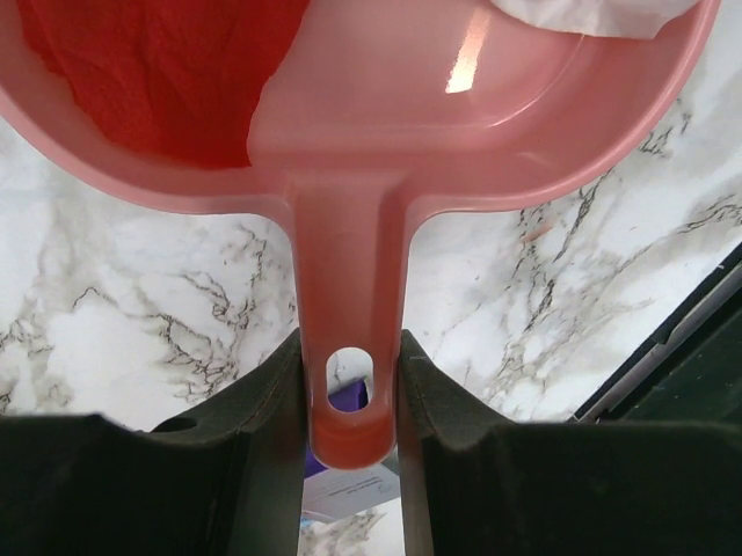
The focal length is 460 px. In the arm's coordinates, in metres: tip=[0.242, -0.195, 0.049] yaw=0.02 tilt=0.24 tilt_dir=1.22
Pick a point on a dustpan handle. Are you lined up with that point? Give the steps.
Dustpan handle: pixel (349, 240)
Spot straight below the gripper: (354, 340)
Gap right in the image ~ -0.001 m
Gap up in the image ~ 0.051 m
Image right, in the arm's axes = (cos(yaw), sin(yaw)) = (cos(0.02), sin(0.02)) = (1.000, 0.020)
Image up, in the arm's axes = (-sin(yaw), cos(yaw)) = (-0.020, 1.000)
Move = gap right * image right + gap up * image up = -0.001 * (1.000, 0.020) + 0.051 * (-0.020, 1.000) = (-0.002, 0.051) m
New position = tip + move = (0.242, -0.195) + (-0.002, 0.051) = (0.240, -0.144) m
Distance to move = sqrt((-0.002)**2 + 0.051**2) = 0.051 m
Lined up (within 0.02 m)? 0.051 >= 0.02, so no
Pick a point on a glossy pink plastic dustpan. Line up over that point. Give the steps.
Glossy pink plastic dustpan: pixel (410, 110)
Spot straight below the gripper: (354, 340)
Gap right in the image ~ 0.017 m
Gap up in the image ~ 0.071 m
Image right, in the arm's axes = (cos(yaw), sin(yaw)) = (cos(0.02), sin(0.02)) = (1.000, 0.020)
Image up, in the arm's axes = (-sin(yaw), cos(yaw)) = (-0.020, 1.000)
Move = gap right * image right + gap up * image up = 0.017 * (1.000, 0.020) + 0.071 * (-0.020, 1.000) = (0.016, 0.071) m
New position = tip + move = (0.242, -0.195) + (0.016, 0.071) = (0.258, -0.124) m
Distance to move = sqrt(0.016**2 + 0.071**2) = 0.073 m
Lined up before moving (within 0.02 m)? 0.073 >= 0.02, so no
